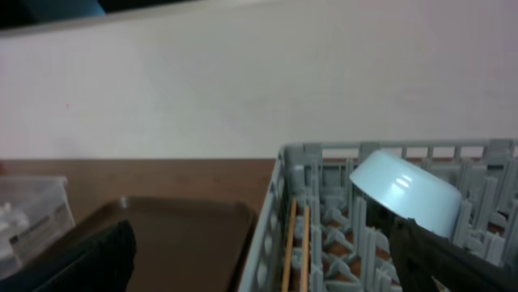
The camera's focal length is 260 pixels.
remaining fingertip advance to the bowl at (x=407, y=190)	14 cm
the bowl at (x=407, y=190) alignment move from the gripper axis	right: 15 cm, then down: 8 cm
